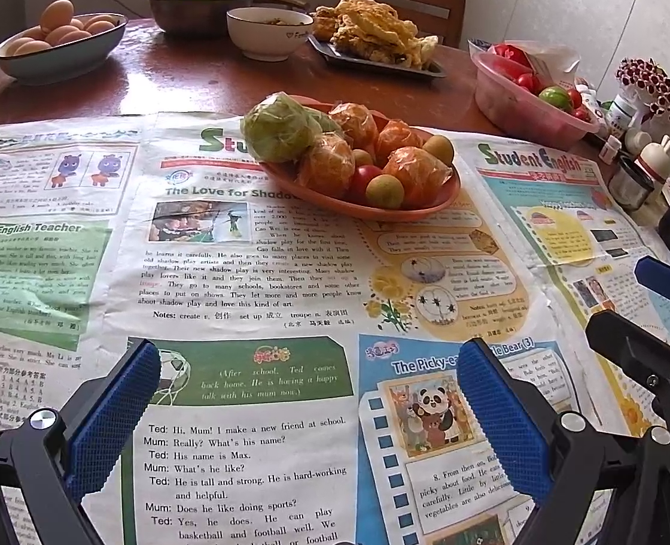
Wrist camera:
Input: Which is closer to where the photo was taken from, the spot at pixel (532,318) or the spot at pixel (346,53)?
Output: The spot at pixel (532,318).
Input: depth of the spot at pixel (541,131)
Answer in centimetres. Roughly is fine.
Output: 39 cm.
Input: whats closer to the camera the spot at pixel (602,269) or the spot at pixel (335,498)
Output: The spot at pixel (335,498).
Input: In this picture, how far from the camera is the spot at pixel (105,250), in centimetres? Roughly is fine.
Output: 18 cm.
